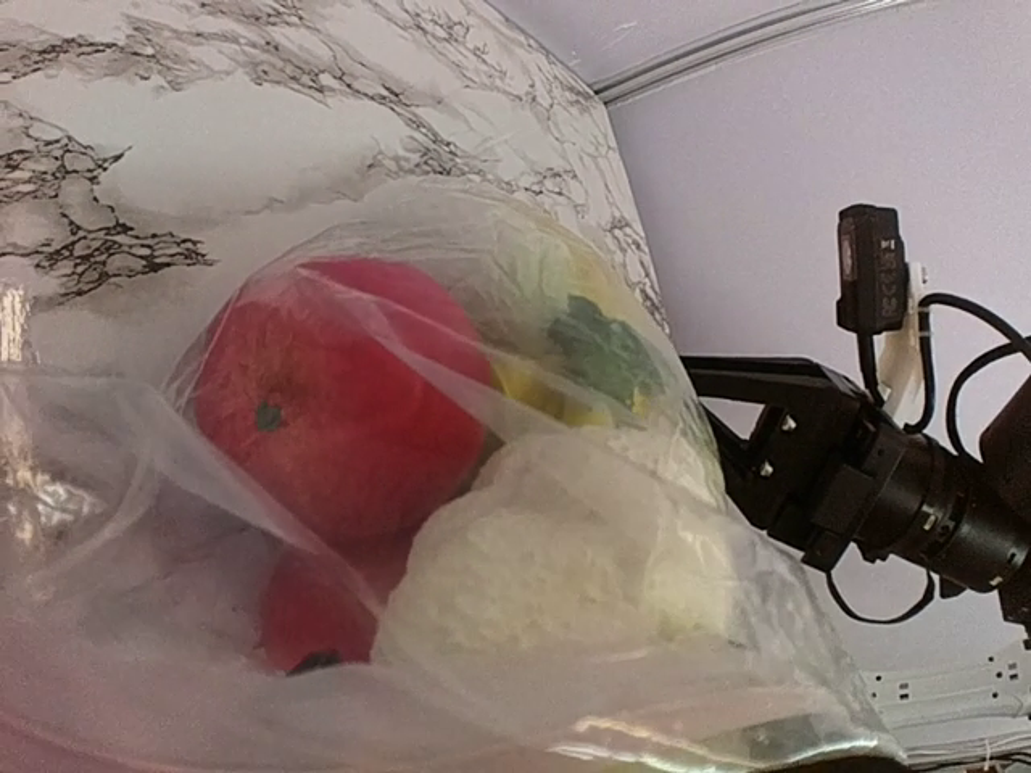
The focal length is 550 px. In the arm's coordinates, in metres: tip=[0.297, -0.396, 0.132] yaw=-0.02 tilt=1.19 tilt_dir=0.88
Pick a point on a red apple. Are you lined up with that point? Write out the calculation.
Red apple: pixel (310, 403)
Spot straight below the gripper: (232, 633)
Error right in the picture ~ -0.010 m (measured in the arm's xy plane; from this camera angle, the point appears right of the landing spot)
Error up in the picture ~ 0.068 m
Picture right, in the arm's axes = (cos(yaw), sin(yaw)) = (cos(-0.02), sin(-0.02)) = (1.000, -0.020)
Picture up, in the arm's axes = (-sin(yaw), cos(yaw)) = (0.020, 1.000)
Move = error right * picture right + error up * picture up = -0.010 * (1.000, -0.020) + 0.068 * (0.020, 1.000) = (-0.009, 0.068) m
Target = tip + move = (0.297, -0.396) + (-0.009, 0.068) = (0.288, -0.328) m
Distance to move = sqrt((-0.009)**2 + 0.068**2) = 0.069 m
Lined up (within 0.02 m)? 0.069 >= 0.02, so no
